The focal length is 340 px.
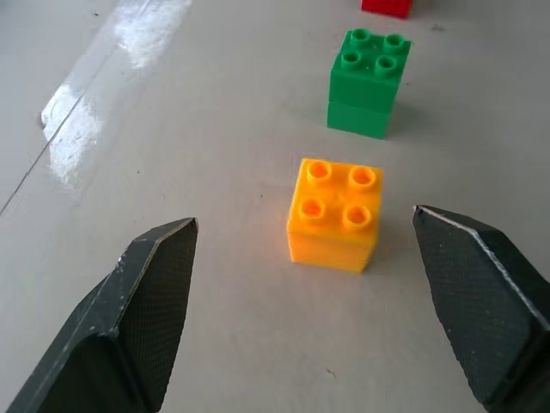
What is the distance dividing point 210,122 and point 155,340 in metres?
0.147

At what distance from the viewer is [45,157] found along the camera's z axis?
18.8 cm

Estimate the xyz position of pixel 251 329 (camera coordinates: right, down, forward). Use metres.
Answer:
(-0.010, 0.050, 0.138)

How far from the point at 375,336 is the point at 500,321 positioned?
7.6 cm

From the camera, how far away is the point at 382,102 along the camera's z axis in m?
0.158

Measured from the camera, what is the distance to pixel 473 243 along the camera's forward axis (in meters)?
0.073

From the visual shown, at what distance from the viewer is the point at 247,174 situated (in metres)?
0.174

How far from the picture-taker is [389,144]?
0.576ft

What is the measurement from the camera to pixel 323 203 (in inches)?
4.87

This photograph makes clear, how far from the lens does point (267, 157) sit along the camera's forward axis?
0.586 ft

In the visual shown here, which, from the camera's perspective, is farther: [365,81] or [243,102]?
[243,102]

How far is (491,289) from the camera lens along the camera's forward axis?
0.067m

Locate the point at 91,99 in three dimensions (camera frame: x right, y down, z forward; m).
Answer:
(-0.115, -0.068, 0.210)

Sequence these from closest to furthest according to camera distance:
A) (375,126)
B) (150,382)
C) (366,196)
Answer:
(150,382), (366,196), (375,126)

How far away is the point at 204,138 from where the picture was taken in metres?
0.188

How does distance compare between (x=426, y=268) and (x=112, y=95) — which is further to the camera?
(x=112, y=95)

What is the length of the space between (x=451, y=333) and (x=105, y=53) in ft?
0.847

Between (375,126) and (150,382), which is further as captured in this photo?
(375,126)

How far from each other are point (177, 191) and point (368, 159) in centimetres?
9.8

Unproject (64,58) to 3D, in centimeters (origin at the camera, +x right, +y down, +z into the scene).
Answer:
(-14.6, -10.3, 23.1)

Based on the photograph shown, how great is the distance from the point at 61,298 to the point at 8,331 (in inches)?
0.95

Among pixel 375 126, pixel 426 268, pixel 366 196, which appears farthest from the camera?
pixel 375 126

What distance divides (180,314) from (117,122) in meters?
0.156
